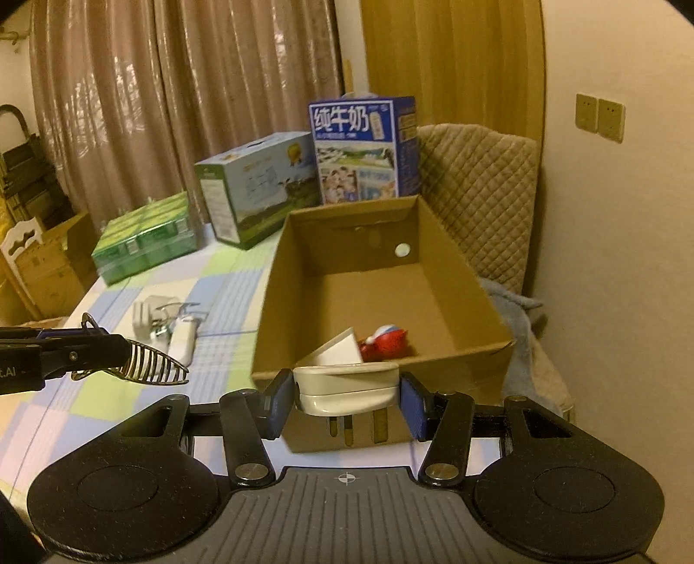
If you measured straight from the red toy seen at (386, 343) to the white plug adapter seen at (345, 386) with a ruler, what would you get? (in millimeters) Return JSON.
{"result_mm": 254}

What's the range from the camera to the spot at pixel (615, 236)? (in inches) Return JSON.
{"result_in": 21.2}

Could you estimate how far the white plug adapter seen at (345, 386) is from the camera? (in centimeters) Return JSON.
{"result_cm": 12.6}

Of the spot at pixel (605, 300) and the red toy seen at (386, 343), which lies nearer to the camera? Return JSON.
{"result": "red toy seen at (386, 343)"}

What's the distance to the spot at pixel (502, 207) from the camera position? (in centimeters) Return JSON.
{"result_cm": 77.1}

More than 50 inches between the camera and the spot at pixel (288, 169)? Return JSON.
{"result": false}

